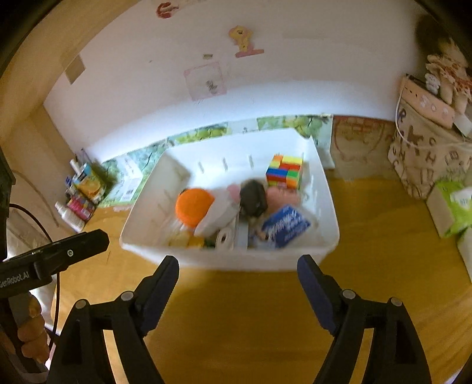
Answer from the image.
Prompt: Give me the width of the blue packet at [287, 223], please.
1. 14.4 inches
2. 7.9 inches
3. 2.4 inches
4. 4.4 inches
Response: 3.

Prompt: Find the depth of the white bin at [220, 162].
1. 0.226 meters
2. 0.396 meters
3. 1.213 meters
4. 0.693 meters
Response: 2.

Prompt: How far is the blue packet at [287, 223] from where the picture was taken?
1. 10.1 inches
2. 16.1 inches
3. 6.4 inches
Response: 1.

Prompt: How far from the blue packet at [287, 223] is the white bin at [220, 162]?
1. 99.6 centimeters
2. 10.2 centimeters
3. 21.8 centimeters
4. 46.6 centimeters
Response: 3.

